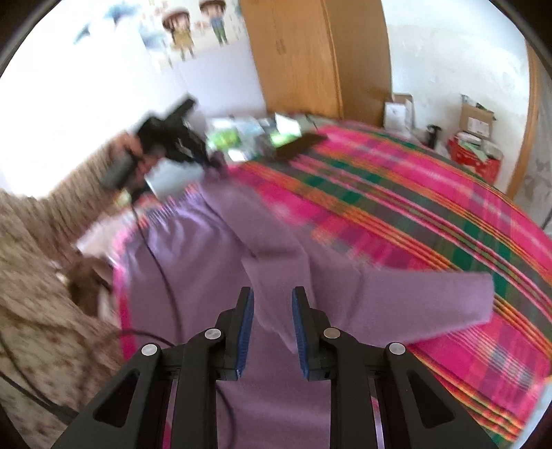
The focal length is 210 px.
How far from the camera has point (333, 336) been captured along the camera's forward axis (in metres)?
0.074

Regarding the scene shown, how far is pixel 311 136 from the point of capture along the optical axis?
510mm

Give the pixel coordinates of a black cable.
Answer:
(161,269)

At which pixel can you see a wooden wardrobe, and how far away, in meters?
(310,58), 0.845 meters

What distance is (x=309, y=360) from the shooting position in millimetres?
68

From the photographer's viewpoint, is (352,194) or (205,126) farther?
(205,126)

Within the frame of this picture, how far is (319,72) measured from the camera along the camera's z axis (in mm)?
875

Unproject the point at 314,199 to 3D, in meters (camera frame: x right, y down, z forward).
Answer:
(0.067, -0.064, 0.352)

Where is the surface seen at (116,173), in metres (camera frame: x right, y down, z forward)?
(-0.239, -0.096, 0.245)

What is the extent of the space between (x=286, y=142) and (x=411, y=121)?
1.149 meters

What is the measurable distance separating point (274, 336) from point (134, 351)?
0.652 feet

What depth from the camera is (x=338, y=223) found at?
0.306 metres

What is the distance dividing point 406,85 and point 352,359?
5.233 ft

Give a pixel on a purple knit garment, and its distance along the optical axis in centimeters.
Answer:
[214,249], 30.9 centimeters

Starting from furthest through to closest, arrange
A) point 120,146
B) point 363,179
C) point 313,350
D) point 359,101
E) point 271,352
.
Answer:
point 359,101 → point 363,179 → point 120,146 → point 271,352 → point 313,350

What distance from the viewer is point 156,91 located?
3.509 feet

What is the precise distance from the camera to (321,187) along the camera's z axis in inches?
14.60

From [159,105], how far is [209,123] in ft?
1.389

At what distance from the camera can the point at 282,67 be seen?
3.464 feet
